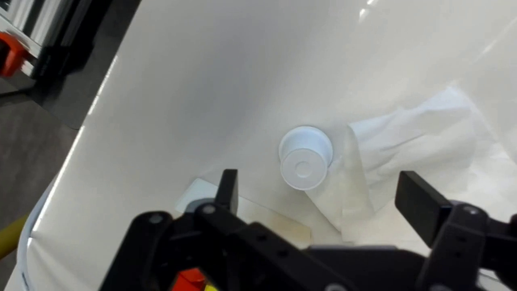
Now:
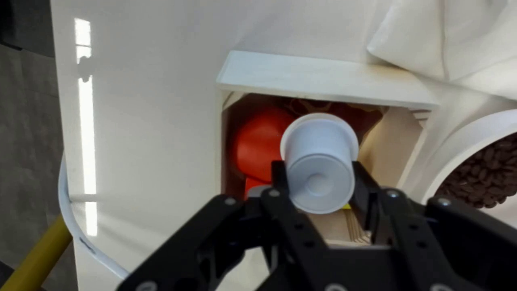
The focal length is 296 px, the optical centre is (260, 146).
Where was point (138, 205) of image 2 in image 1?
[85, 258]
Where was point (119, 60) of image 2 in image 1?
[119, 154]
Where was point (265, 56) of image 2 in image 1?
hidden
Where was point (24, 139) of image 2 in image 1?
[6, 137]
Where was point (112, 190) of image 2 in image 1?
[69, 239]
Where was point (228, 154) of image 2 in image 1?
hidden
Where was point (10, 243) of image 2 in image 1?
out of view
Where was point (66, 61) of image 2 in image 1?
[81, 142]
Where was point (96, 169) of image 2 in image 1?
[64, 219]
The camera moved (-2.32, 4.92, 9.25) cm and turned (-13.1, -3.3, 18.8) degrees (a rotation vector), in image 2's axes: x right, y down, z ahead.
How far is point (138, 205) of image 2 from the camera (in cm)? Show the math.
Same point in image 1: (85, 258)
Lens distortion: small
With the camera's turn undone = (85, 258) rotated by (13.1, 3.3, -18.8) degrees = (149, 227)
Shift in y = 227 − 205 = 22 px
Pixels from centre = 227 − 146 = 81 px
Depth = (focal length × move down − pixels from centre × move ahead) ÷ shift = (296 × 4.92 − 81 × 9.25) ÷ 22 = (1456.32 − 749.25) ÷ 22 = 707.07 ÷ 22 = 32.1 cm
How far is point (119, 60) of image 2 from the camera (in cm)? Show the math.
Same point in image 1: (119, 154)
Lens distortion: small
With the camera's turn undone = (119, 154) rotated by (13.1, 3.3, -18.8) degrees = (138, 129)
Shift in y = 129 − 60 = 69 px
Pixels from centre = 129 − 146 = -17 px
Depth = (focal length × move down − pixels from centre × move ahead) ÷ shift = (296 × 4.92 − (-17) × 9.25) ÷ 69 = (1456.32 − (-157.25)) ÷ 69 = 1613.57 ÷ 69 = 23.4 cm
